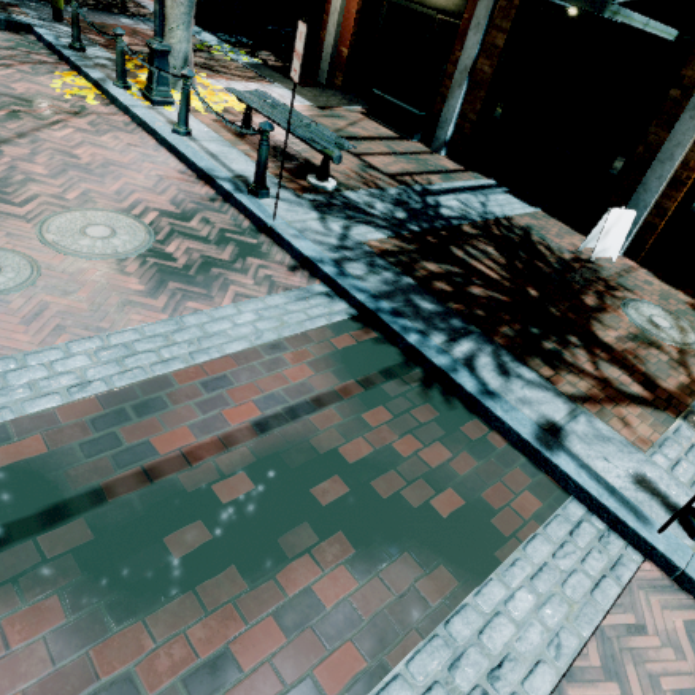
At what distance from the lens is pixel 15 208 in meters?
5.15

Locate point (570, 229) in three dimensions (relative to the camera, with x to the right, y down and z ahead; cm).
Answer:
(376, -199, 849)

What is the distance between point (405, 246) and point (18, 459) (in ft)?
15.4

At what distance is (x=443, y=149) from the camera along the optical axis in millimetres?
10076

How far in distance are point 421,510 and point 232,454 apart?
1.33 meters

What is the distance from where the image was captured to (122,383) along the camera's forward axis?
3684mm

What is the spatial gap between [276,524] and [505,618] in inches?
57.5

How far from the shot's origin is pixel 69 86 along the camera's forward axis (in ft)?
27.3

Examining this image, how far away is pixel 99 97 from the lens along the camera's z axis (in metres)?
8.27

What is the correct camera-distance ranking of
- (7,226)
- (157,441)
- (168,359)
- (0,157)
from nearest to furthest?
(157,441) → (168,359) → (7,226) → (0,157)

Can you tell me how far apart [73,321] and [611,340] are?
5444 millimetres

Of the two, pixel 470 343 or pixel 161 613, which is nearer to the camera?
pixel 161 613

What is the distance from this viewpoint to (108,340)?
3993 mm

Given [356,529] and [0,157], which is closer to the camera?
[356,529]

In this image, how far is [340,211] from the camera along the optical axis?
21.9 ft

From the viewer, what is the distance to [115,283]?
459 centimetres

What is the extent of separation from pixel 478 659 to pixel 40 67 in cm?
1053

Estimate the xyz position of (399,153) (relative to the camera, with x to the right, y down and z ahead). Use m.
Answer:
(0.98, -3.62, 9.52)

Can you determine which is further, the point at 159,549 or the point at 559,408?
the point at 559,408

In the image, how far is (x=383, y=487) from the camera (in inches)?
137

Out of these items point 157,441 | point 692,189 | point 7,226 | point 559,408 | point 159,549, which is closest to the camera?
point 159,549

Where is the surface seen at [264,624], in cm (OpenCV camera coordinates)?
(-43, 144, 262)

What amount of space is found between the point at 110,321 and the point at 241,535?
2211 millimetres
